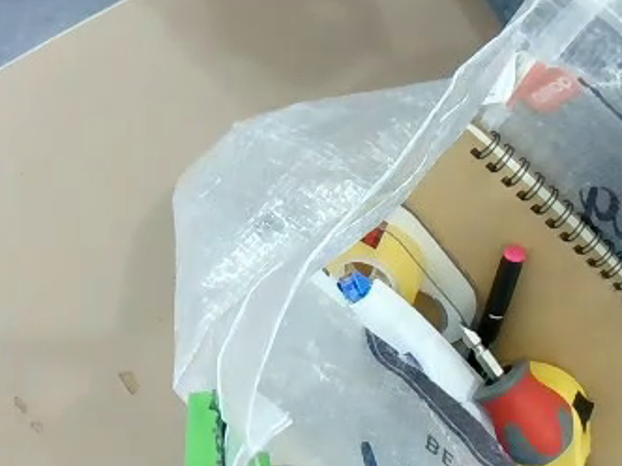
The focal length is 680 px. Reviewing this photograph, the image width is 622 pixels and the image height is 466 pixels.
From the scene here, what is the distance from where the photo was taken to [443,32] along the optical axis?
1.347 ft

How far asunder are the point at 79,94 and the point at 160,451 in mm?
202

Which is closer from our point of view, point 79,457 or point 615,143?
point 615,143

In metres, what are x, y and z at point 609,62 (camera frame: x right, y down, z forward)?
(0.094, -0.054, 0.196)

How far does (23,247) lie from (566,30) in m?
0.286

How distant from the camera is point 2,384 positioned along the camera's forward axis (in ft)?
1.075

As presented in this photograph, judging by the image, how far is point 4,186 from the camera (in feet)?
1.136

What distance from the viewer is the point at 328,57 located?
39.3cm

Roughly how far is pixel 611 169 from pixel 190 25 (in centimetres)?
25.0

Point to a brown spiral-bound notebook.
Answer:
[598,341]

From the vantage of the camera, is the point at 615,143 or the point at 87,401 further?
the point at 87,401

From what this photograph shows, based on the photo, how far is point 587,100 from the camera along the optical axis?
0.220 m

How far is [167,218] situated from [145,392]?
94 millimetres

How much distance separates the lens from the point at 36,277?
34.1cm

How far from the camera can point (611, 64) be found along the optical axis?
197 millimetres

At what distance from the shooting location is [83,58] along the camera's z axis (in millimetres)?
366

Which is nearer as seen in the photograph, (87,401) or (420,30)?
(87,401)

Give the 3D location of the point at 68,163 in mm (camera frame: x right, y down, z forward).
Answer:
(-132, -39, 355)
